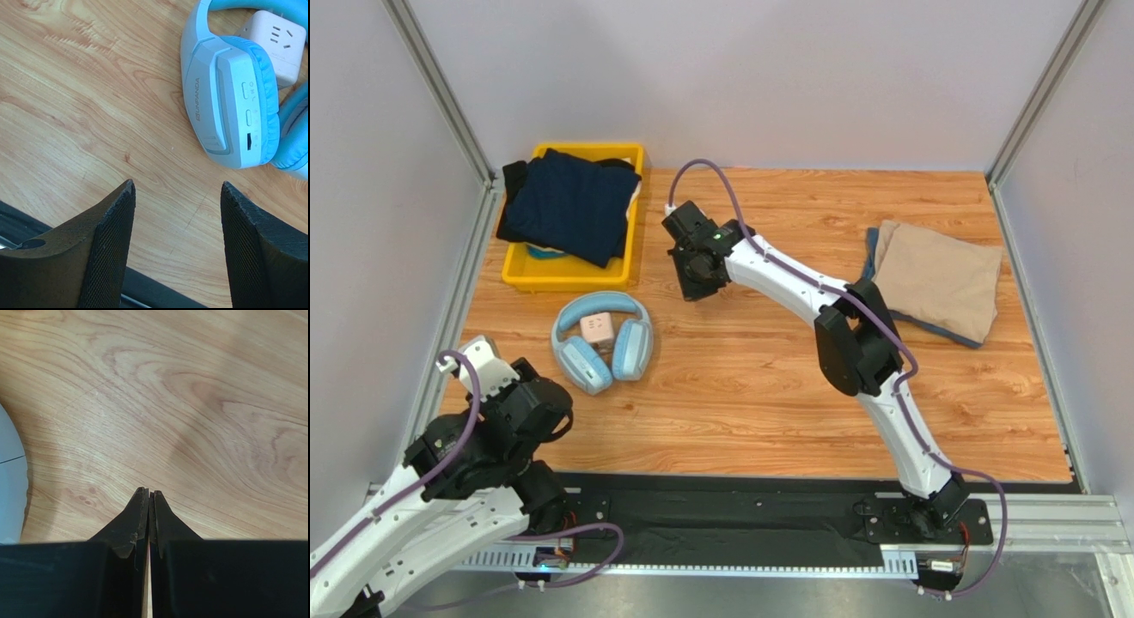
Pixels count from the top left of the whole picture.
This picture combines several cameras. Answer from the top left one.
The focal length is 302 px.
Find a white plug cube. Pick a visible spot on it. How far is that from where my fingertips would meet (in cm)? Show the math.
Where the fingertips would meet: at (177, 189), depth ≈ 14.9 cm
White plug cube: at (274, 40), depth ≈ 27.8 cm
Forward = object depth - fingertip depth = 27.8 - 14.9 = 12.9 cm
Right of the fingertips ≈ 9.0 cm
Down from the fingertips ≈ -12.1 cm
Distance = √(forward² + right² + down²) = √(12.9² + 9.0² + (-12.1)²) = 19.8 cm
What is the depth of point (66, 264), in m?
0.061
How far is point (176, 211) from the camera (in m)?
0.302
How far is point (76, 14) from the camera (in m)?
0.287
